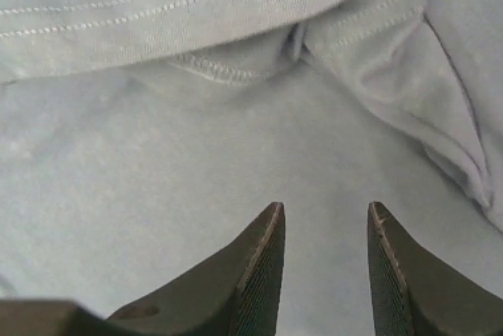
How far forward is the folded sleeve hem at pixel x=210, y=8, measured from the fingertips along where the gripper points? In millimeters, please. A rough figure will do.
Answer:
49 millimeters.
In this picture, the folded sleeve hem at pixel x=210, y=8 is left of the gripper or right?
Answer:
Left.
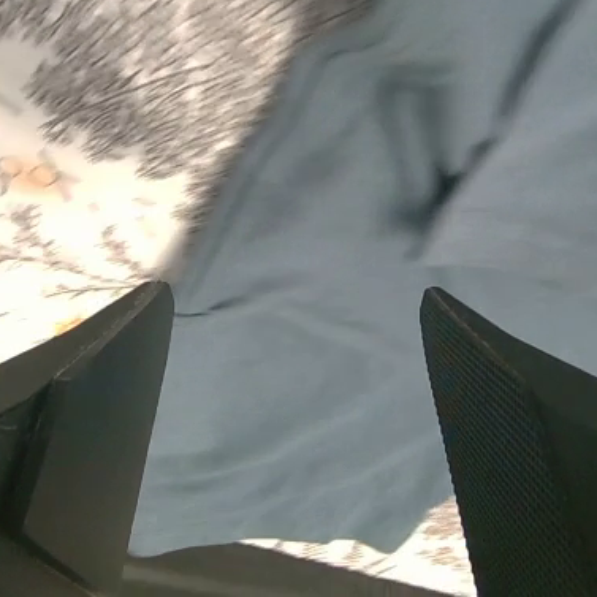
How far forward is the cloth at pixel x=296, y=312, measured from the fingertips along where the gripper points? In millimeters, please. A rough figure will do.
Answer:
36 millimeters.
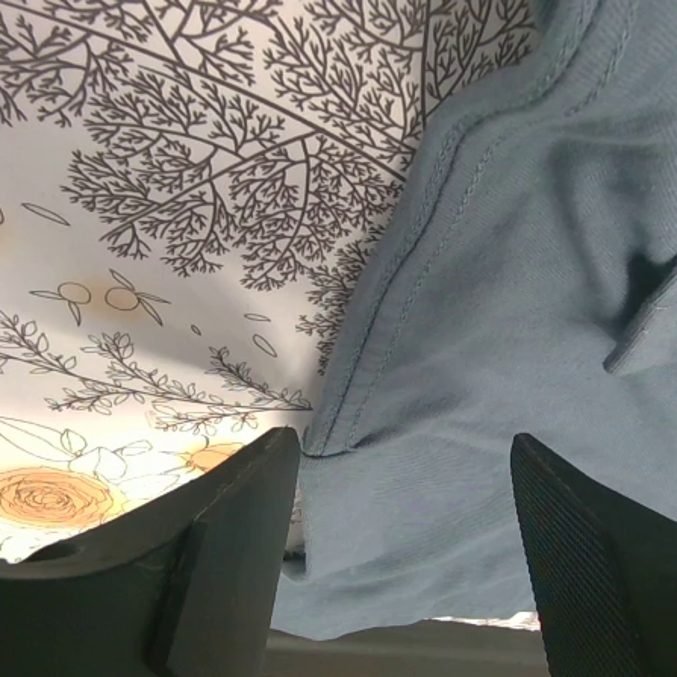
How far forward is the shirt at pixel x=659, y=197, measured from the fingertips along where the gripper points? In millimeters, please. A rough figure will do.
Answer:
10 millimeters.
